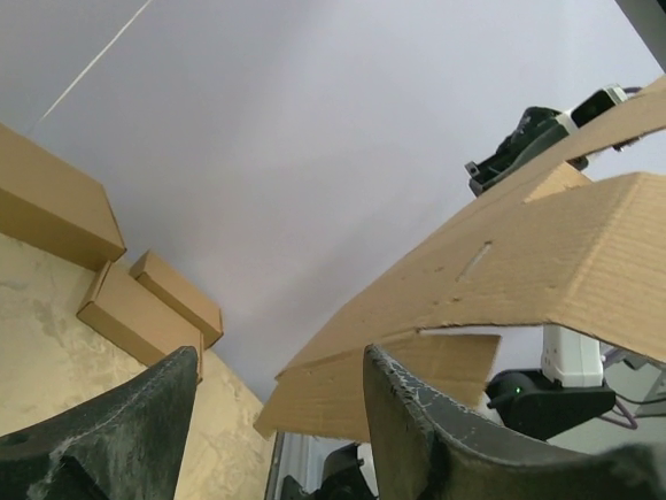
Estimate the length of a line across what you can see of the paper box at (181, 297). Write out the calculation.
Physical size ≈ 19.5 cm
Opposite edges: (140, 257), (220, 335)
Apparent size = √((220 − 140)² + (335 − 257)²) = 112 px
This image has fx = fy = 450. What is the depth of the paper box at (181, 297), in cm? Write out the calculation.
Depth = focal length × physical size ÷ apparent size = 450 × 19.5 ÷ 112 = 78.3 cm
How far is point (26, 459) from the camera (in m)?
0.057
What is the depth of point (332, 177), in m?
0.839
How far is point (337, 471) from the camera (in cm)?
59.7
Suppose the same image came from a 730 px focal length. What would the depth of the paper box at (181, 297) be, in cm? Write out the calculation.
Depth = focal length × physical size ÷ apparent size = 730 × 19.5 ÷ 112 = 127.1 cm
